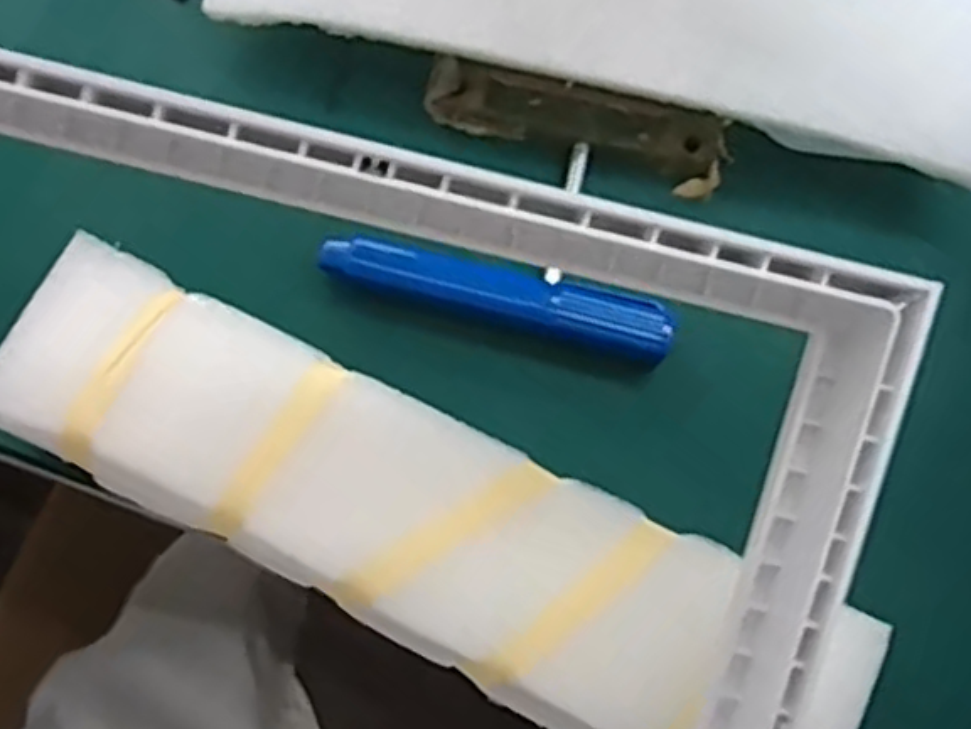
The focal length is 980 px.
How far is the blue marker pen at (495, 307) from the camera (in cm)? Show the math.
Edge pixels: (318, 251), (674, 340)
True size parallel to the image plane ≈ 15.0 cm
Apparent size = √((674 − 318)² + (340 − 251)²) = 367 px
Depth = focal length × true size ÷ apparent size = 980 × 15.0 ÷ 367 = 40.1 cm
